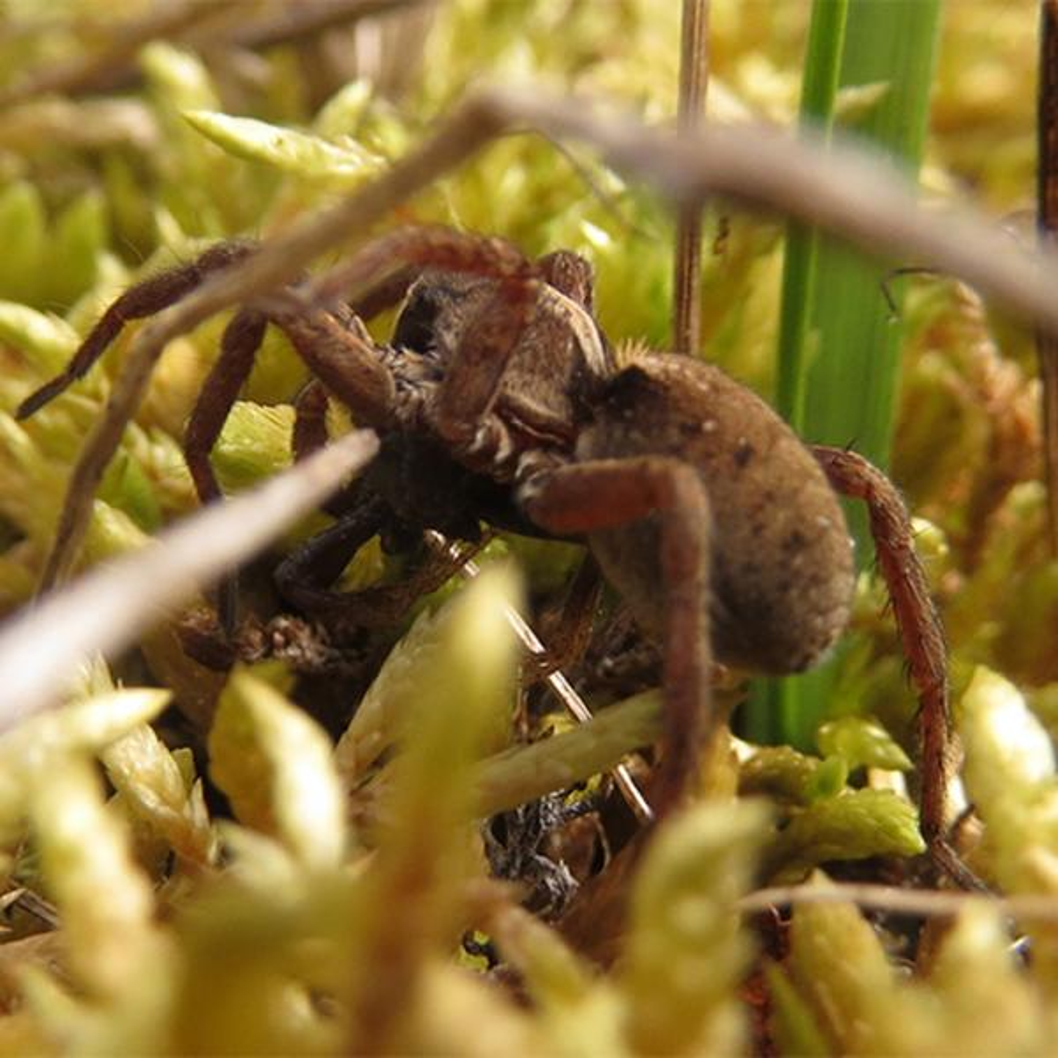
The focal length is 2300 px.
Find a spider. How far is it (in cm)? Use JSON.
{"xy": [568, 468], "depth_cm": 4.8}
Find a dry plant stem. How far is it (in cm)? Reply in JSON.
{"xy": [554, 681], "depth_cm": 4.9}
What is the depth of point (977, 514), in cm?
6.1
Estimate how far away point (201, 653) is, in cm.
5.1
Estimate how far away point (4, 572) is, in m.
0.055
